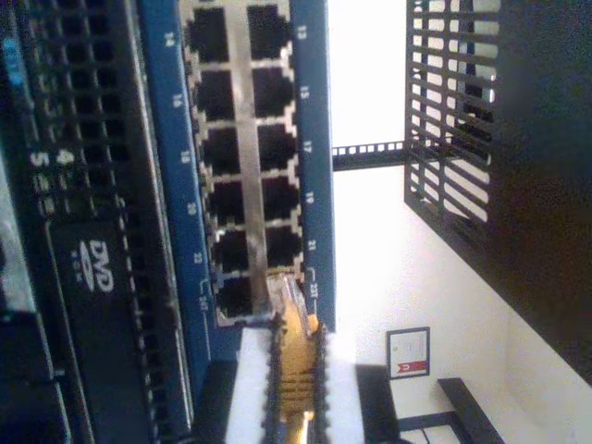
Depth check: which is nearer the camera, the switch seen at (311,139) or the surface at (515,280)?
the switch seen at (311,139)
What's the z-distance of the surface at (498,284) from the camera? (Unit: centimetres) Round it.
41 cm
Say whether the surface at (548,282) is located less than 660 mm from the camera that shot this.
yes
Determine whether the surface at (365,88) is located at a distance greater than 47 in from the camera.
yes
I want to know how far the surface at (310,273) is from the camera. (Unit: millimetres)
162 mm
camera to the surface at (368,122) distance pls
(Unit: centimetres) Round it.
277 cm
